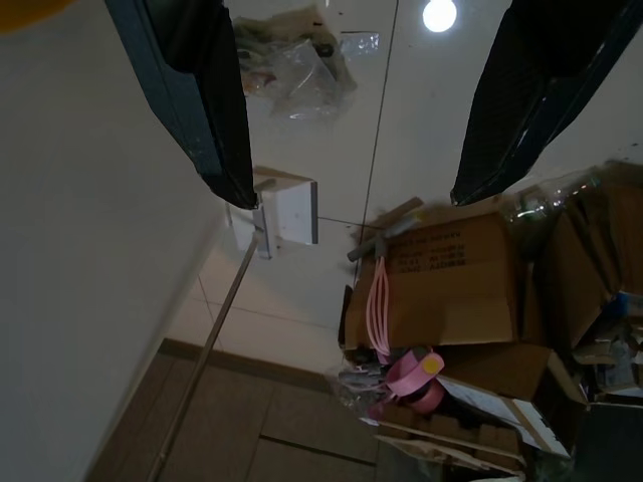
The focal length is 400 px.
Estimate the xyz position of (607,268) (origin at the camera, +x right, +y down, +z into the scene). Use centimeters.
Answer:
(53.0, 3.7, 72.6)

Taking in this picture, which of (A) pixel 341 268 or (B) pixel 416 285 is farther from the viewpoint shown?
(A) pixel 341 268

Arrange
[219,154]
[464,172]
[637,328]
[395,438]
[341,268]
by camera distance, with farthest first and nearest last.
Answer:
[341,268] → [395,438] → [637,328] → [464,172] → [219,154]

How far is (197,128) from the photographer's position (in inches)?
2.96

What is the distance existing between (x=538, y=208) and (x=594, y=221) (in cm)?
11.8

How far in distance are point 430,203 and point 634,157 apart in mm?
422

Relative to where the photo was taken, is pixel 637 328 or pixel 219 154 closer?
pixel 219 154

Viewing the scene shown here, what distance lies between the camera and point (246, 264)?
1.06 meters

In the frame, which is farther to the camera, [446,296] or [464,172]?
[446,296]

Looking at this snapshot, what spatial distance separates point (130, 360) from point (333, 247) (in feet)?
1.98

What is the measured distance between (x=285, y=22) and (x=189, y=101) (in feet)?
2.60

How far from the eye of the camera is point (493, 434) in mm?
821

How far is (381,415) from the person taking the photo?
3.065ft

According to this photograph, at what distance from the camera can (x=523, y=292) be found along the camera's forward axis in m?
0.83

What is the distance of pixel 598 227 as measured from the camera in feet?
2.60

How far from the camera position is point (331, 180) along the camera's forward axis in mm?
1003

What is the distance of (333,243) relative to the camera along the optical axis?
116.5cm

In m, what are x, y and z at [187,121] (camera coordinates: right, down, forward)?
(-0.025, -0.024, 0.074)

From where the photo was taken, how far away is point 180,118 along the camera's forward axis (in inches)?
2.89

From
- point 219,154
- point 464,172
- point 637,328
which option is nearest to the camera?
point 219,154

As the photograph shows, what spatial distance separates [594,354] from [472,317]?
228 mm

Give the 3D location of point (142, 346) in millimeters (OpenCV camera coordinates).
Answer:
(-416, 230, 927)

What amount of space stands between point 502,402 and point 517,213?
1.386 feet
